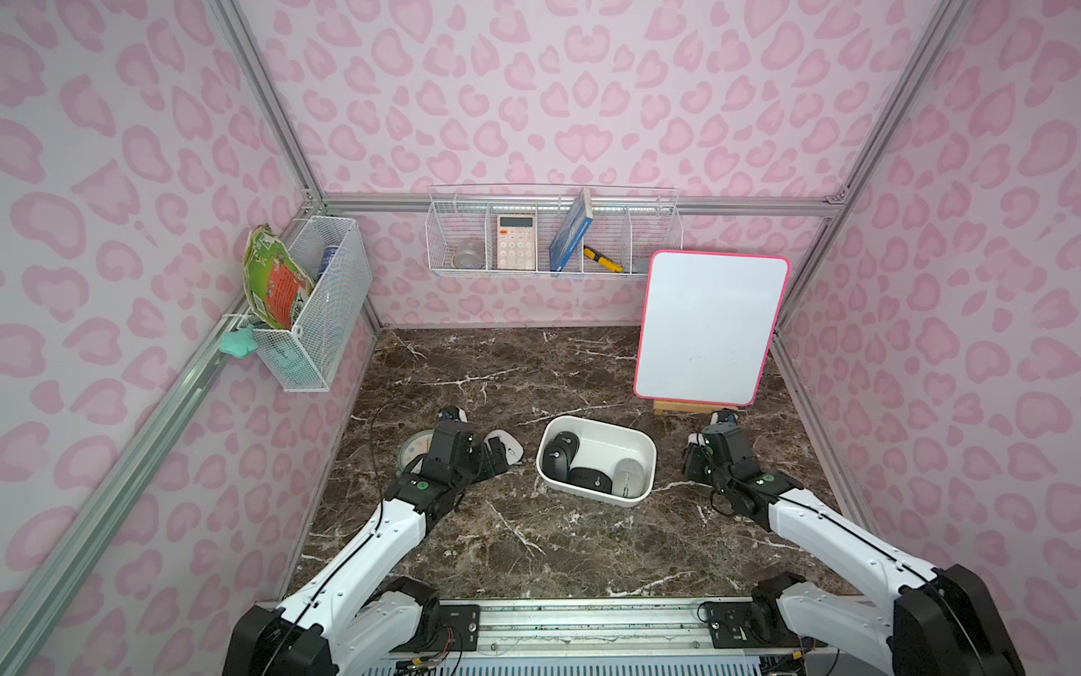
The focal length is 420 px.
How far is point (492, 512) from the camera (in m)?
0.889
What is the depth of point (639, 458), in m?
0.951
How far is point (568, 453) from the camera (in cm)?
91.6
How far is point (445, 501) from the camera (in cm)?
60.4
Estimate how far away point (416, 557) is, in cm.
83.3
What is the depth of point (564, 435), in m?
0.967
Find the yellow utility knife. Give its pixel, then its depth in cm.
(607, 263), 99.8 cm
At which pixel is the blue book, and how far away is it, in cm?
(564, 244), 92.7 cm
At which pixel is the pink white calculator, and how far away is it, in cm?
(516, 238), 96.6 cm
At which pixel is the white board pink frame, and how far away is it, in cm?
(707, 328), 92.7 cm
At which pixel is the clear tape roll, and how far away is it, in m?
(464, 259), 0.992 m
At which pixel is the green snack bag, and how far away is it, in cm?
(274, 282), 75.1 cm
